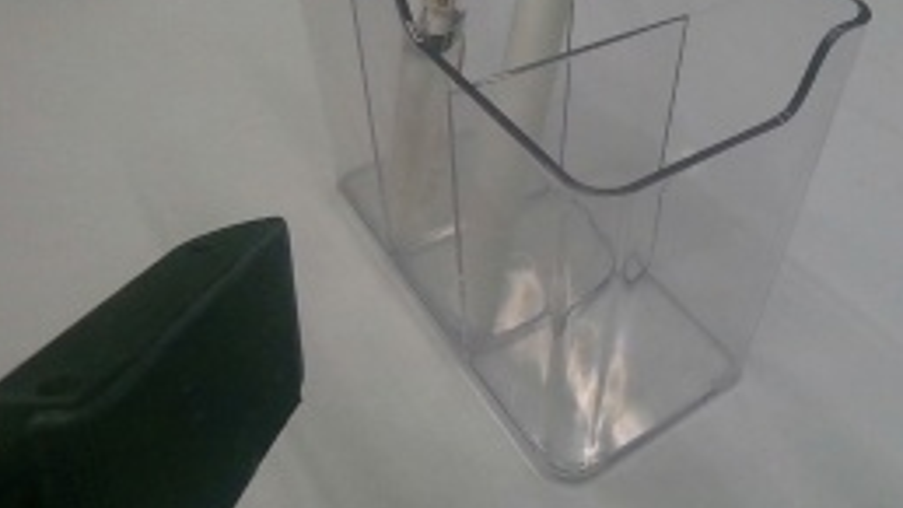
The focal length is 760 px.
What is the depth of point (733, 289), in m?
0.15
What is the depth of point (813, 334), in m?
0.21
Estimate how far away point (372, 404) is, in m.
0.18
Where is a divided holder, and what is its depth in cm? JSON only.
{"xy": [575, 187], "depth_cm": 11.0}
